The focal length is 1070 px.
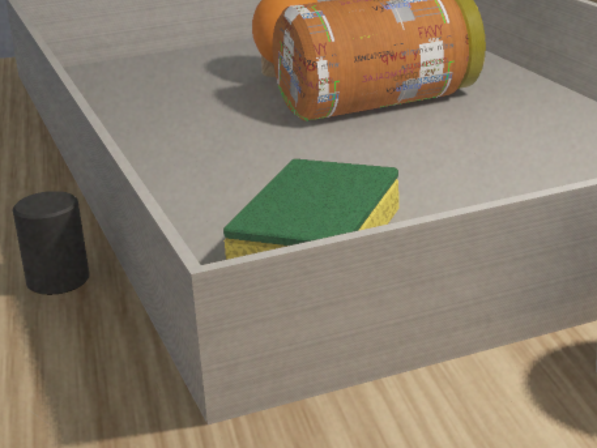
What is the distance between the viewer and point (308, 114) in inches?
31.29

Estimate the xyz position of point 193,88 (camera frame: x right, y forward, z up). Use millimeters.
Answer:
(-89, 908, 116)

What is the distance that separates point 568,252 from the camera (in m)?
0.508

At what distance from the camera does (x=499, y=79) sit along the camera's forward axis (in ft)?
2.901

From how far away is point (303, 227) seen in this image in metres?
0.576

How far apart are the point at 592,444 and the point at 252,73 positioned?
1.855ft

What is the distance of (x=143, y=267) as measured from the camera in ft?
1.795

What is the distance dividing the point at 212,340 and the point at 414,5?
0.422 metres

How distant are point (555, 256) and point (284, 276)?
13.8 centimetres

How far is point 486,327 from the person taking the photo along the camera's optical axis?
1.664 feet

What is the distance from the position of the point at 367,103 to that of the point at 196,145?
0.133 m

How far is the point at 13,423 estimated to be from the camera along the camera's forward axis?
47.9 centimetres

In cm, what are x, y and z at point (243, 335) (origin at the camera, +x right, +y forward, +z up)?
(-2.4, 45.9, -4.8)

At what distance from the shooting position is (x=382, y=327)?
48.4 centimetres

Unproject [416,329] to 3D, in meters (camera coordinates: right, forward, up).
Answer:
(0.054, 0.492, -0.049)

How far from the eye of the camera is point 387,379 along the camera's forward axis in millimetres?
495
